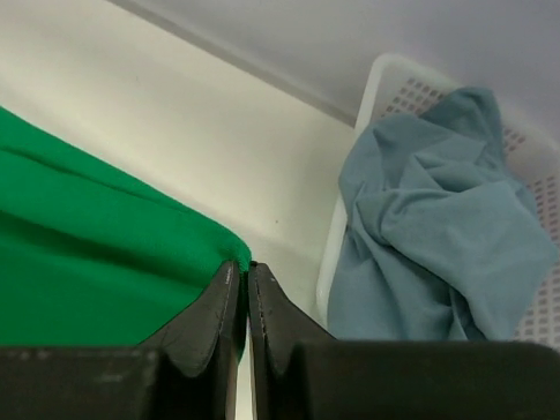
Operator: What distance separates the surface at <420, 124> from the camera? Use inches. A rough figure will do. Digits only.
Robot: 19
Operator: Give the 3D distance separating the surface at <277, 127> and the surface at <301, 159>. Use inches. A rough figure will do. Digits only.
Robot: 2
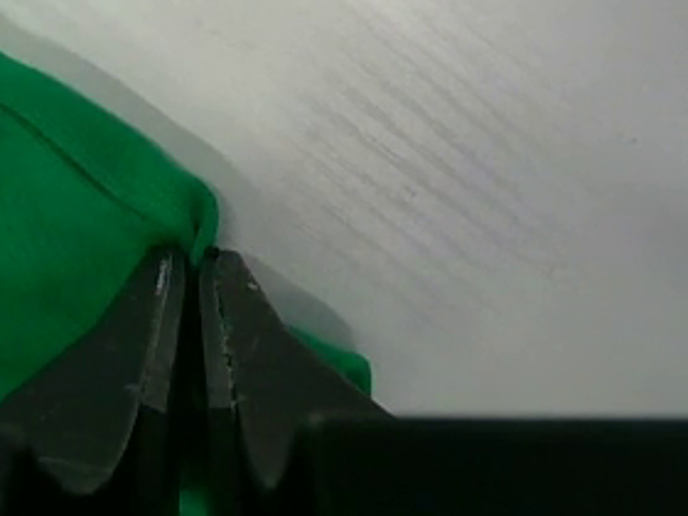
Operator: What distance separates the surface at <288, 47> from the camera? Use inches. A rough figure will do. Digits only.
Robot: 6
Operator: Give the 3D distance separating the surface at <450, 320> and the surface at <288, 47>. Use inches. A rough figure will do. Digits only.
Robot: 2
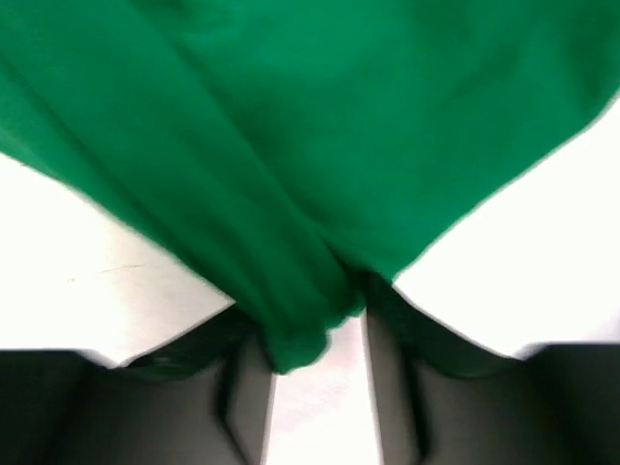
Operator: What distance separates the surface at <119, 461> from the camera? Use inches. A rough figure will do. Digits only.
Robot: 2
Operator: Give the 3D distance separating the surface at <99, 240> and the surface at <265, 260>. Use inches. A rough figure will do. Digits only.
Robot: 2
